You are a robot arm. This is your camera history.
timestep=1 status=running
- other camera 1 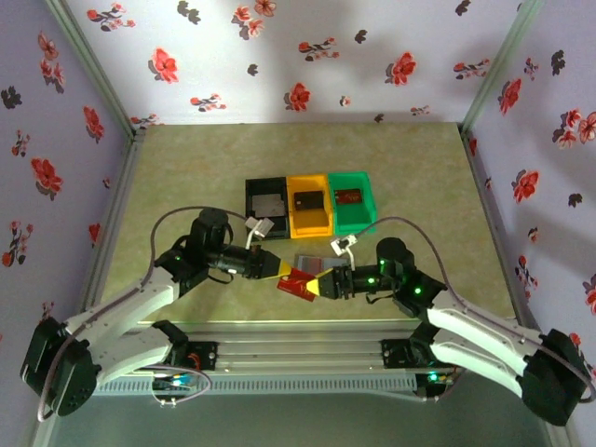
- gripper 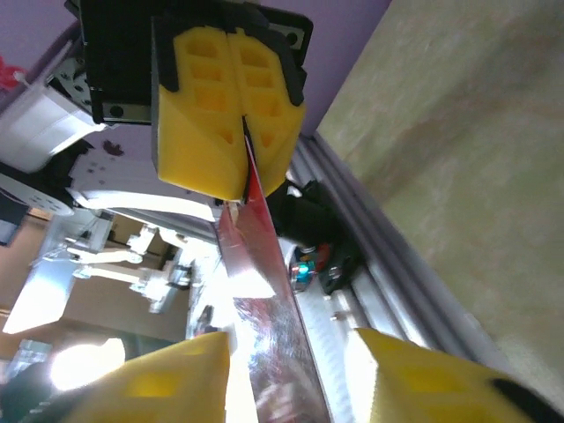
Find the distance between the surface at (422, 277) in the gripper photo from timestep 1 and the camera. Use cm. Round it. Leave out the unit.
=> 31
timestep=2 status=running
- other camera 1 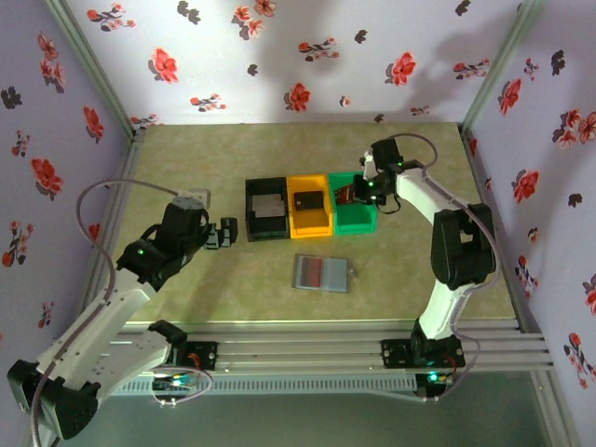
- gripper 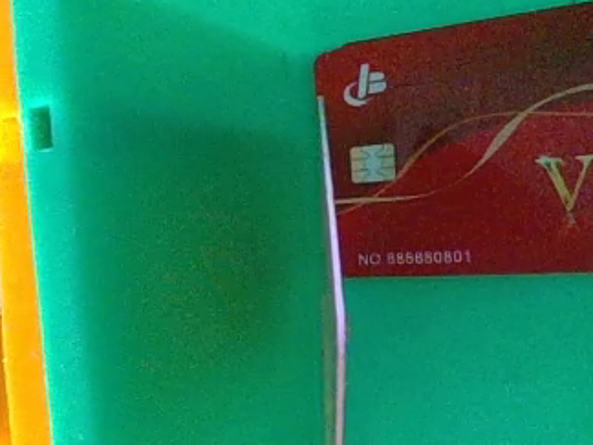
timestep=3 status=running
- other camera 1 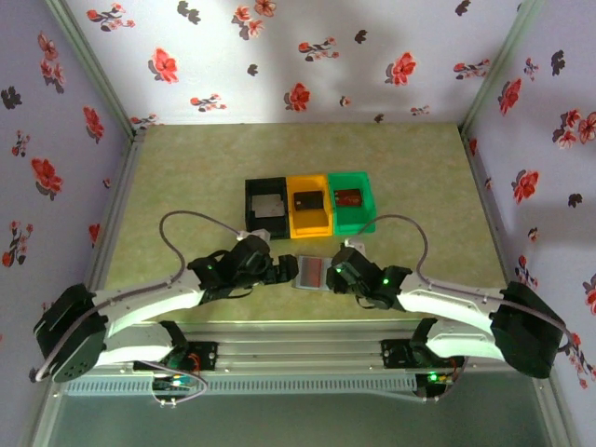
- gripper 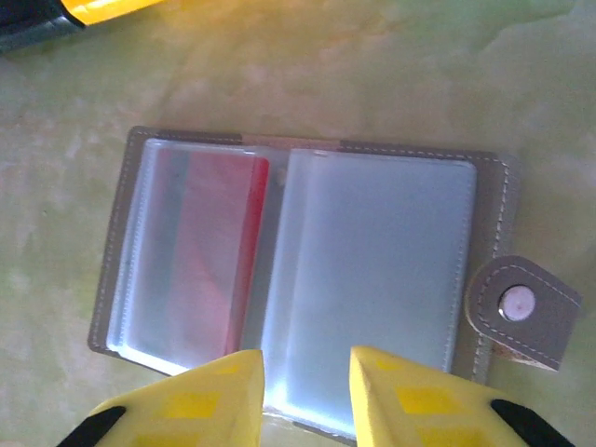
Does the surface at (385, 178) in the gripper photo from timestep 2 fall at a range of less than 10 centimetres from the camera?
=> No
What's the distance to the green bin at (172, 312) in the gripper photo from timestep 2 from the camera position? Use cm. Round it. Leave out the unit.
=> 13
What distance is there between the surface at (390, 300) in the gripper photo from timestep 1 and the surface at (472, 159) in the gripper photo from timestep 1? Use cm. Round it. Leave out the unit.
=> 15
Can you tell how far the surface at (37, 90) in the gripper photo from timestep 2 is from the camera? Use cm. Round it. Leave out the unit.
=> 11
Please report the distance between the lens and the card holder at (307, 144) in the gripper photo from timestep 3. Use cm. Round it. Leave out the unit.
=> 14
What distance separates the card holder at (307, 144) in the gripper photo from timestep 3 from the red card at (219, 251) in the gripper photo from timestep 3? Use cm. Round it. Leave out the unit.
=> 5
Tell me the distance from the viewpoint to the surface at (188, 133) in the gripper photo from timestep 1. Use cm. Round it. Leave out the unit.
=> 11
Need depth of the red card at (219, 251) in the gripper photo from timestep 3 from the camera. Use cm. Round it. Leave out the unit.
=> 14
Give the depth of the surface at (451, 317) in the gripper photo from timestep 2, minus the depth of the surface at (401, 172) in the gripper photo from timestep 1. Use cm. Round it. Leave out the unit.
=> -22
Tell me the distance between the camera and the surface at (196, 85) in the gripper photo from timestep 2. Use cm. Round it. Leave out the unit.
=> 14
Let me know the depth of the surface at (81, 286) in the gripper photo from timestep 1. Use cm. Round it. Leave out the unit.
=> 300
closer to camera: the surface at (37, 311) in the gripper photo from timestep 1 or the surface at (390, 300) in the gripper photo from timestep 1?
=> surface at (390, 300) in the gripper photo from timestep 1
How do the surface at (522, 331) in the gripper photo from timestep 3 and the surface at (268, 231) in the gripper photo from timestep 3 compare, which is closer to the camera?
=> surface at (522, 331) in the gripper photo from timestep 3
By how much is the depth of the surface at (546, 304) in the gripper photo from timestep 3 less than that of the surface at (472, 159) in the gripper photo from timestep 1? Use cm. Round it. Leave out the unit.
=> 20
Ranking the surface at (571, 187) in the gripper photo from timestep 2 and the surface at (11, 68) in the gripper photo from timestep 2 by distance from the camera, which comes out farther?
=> surface at (571, 187) in the gripper photo from timestep 2
